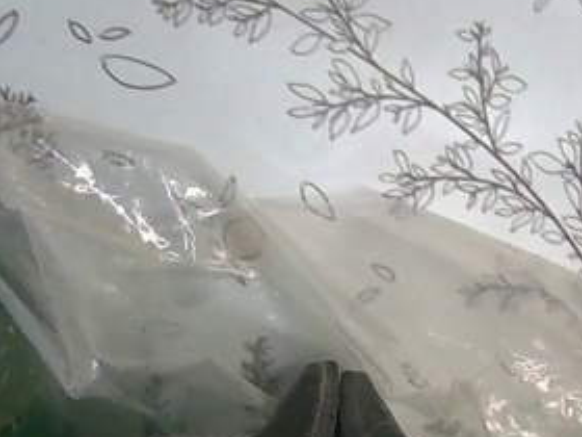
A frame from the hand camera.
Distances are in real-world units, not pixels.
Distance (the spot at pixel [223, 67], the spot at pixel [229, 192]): 2.0 cm
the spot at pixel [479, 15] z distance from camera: 13.8 cm
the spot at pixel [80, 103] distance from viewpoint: 13.3 cm
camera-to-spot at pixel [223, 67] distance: 13.5 cm
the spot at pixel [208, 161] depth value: 13.8 cm
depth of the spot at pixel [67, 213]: 13.8 cm
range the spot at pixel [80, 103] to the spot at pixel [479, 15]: 6.7 cm
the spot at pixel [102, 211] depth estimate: 13.9 cm
